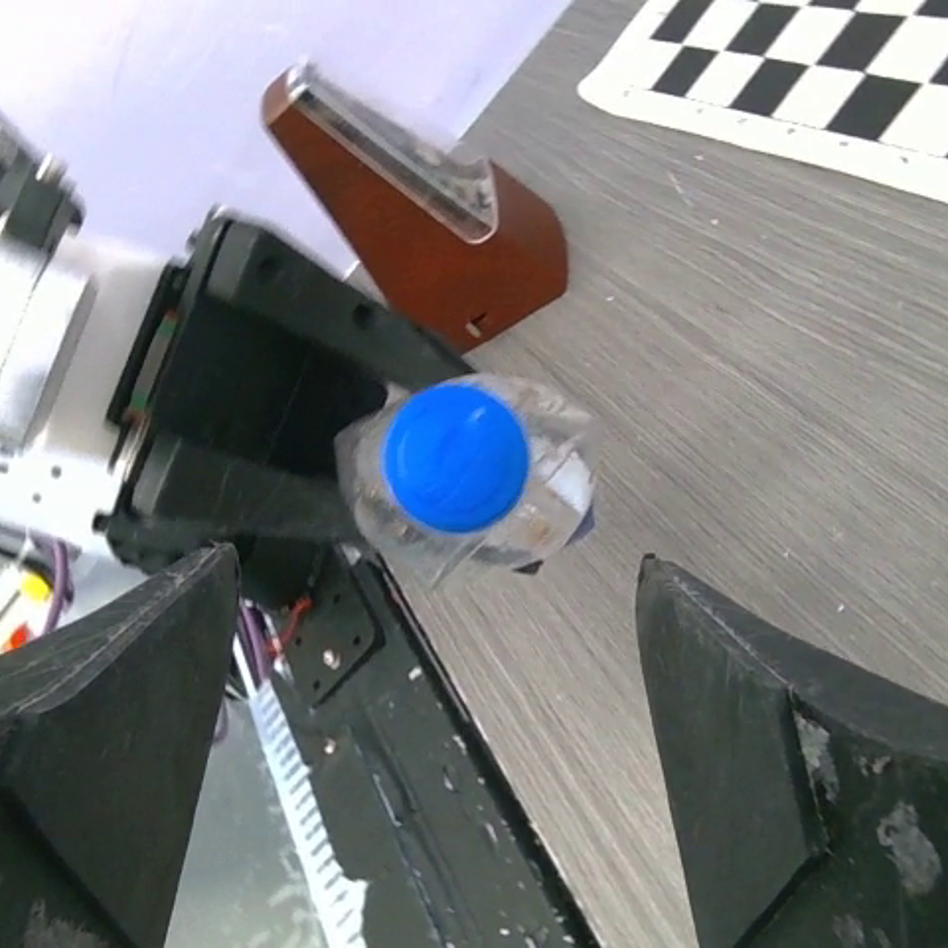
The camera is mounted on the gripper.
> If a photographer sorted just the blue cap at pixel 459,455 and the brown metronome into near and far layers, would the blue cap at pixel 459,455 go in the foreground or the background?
The foreground
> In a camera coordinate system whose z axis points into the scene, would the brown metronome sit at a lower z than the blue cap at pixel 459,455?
No
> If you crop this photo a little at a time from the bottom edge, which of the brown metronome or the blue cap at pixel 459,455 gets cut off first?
The blue cap
